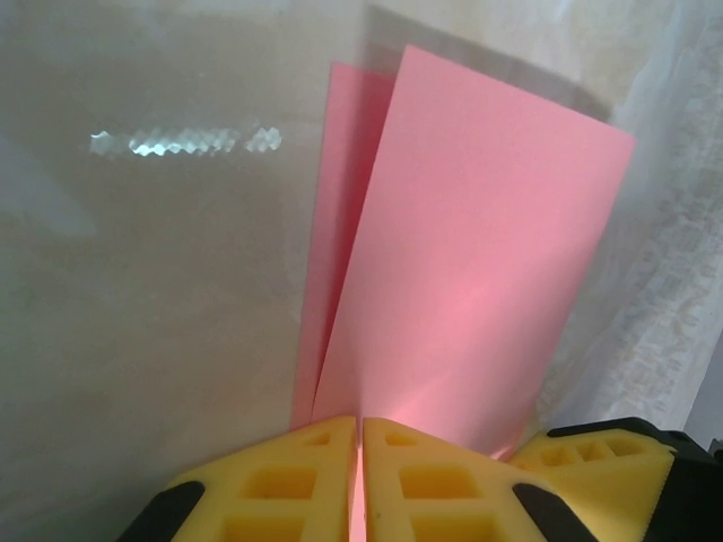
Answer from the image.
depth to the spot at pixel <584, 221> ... 0.133m
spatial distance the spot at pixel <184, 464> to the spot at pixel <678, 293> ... 0.270m
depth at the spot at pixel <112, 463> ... 0.061m
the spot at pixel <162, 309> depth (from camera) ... 0.059m
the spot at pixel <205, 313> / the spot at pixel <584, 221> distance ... 0.116m
